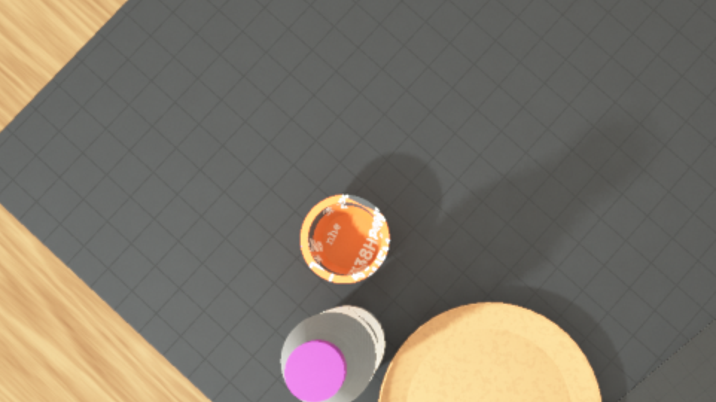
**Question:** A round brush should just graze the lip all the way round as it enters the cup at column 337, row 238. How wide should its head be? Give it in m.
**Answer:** 0.050 m.

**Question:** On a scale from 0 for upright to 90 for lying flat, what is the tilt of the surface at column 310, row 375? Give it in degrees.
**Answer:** 90°.

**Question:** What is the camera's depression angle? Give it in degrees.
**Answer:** 82°.

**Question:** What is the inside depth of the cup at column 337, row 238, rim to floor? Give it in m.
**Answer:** 0.035 m.

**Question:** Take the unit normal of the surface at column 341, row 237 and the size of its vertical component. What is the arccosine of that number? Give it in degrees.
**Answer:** 0°.

